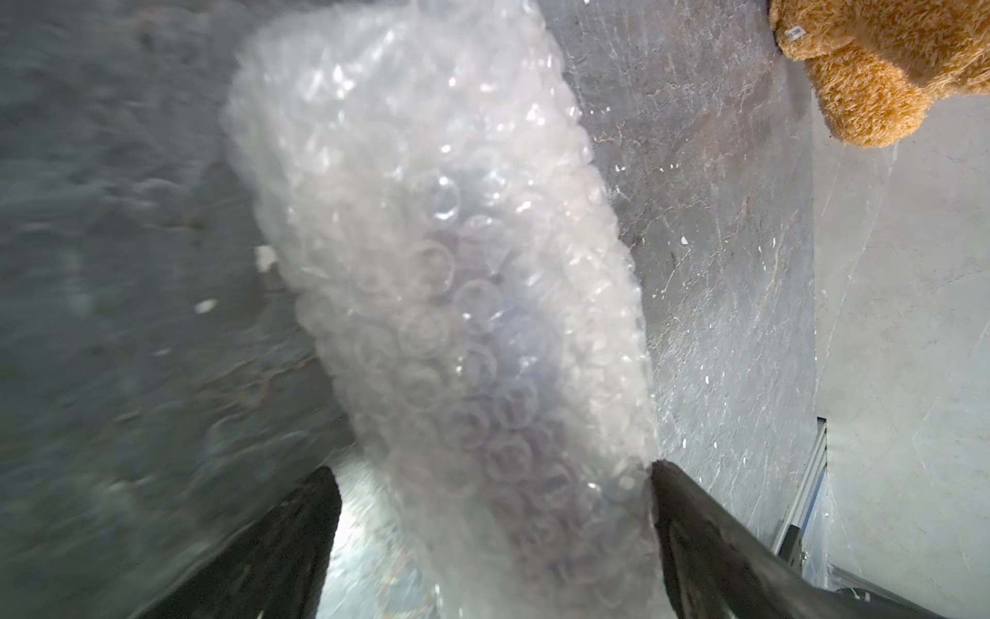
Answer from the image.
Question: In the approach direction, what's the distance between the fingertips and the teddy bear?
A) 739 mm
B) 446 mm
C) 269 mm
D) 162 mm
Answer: C

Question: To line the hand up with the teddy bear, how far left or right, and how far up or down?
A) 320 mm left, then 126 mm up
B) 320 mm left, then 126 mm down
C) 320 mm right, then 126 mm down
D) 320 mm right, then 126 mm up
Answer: D

